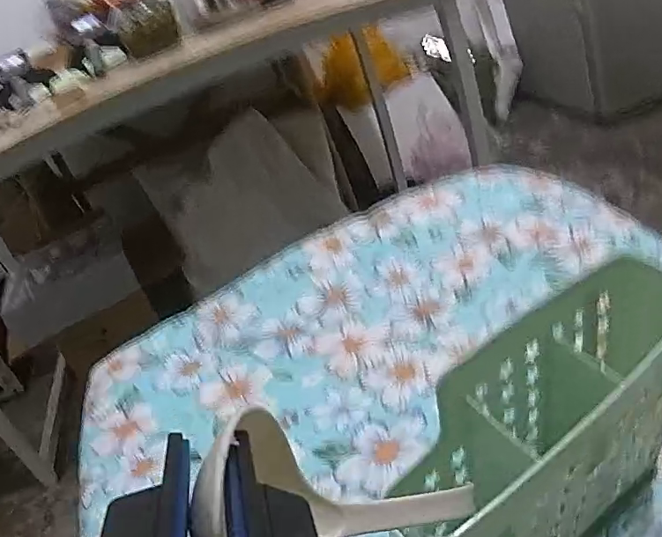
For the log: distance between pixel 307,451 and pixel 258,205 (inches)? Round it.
41in.
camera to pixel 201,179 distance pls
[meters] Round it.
1.29m.
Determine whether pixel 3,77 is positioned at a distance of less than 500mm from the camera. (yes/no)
No.
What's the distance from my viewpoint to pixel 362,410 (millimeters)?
392mm.
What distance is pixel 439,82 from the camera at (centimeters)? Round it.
184cm.
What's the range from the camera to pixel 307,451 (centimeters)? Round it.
37cm.
